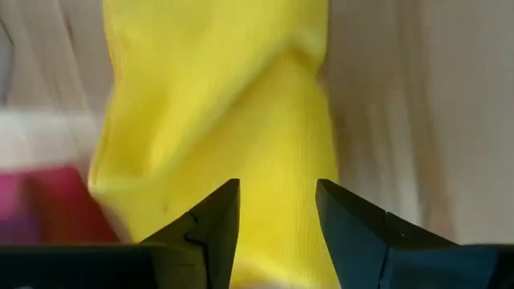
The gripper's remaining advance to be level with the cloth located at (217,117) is 54 millimetres.
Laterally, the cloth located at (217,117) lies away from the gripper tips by 35 millimetres to the left.
